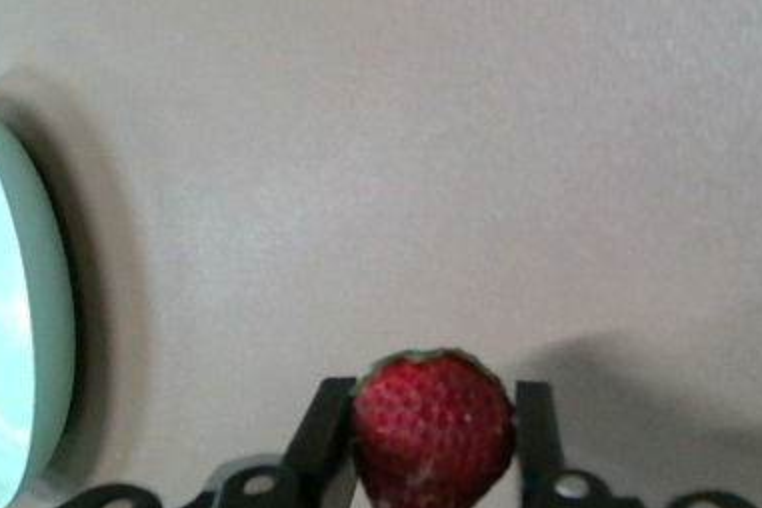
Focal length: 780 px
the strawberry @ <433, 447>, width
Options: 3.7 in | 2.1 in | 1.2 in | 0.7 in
1.2 in

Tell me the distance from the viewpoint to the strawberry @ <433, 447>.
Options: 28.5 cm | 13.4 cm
13.4 cm

